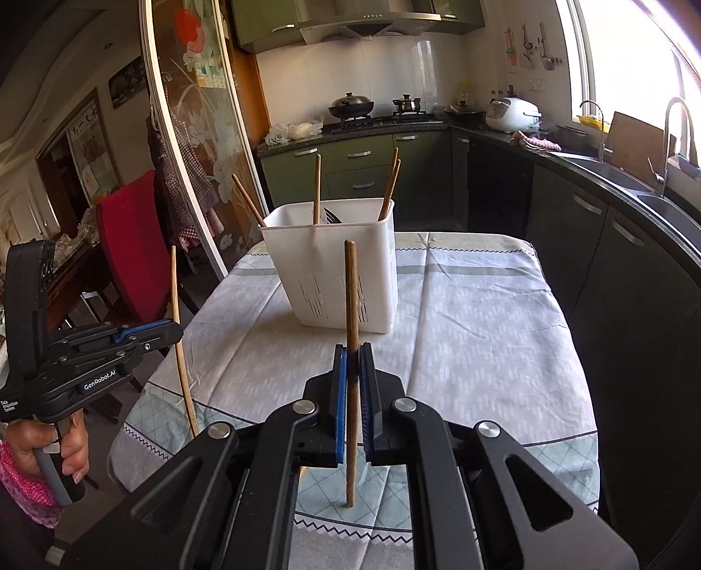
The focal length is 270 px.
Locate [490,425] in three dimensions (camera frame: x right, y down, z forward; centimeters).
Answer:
(4.3, 4.2, 6.6)

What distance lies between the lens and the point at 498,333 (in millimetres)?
304

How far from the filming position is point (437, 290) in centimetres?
38.5

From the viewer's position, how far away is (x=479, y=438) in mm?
62

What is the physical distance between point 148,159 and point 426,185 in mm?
2569

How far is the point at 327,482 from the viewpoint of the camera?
0.679 ft

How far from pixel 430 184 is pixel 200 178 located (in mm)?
1450

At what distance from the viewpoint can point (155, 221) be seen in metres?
0.995

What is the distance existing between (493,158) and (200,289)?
2101mm

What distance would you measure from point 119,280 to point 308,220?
0.930m

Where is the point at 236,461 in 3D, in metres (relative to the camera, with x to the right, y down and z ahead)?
(-0.032, 0.050, 0.062)

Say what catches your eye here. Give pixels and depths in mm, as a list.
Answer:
- darker chopstick (351, 307): 123 mm

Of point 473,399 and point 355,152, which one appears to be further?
point 355,152

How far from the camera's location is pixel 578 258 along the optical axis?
0.649 meters

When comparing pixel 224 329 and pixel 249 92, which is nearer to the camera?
pixel 224 329

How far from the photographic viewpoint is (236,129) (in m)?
1.274

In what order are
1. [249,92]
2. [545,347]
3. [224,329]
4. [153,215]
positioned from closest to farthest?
[545,347]
[224,329]
[153,215]
[249,92]

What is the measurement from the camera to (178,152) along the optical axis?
0.723 m
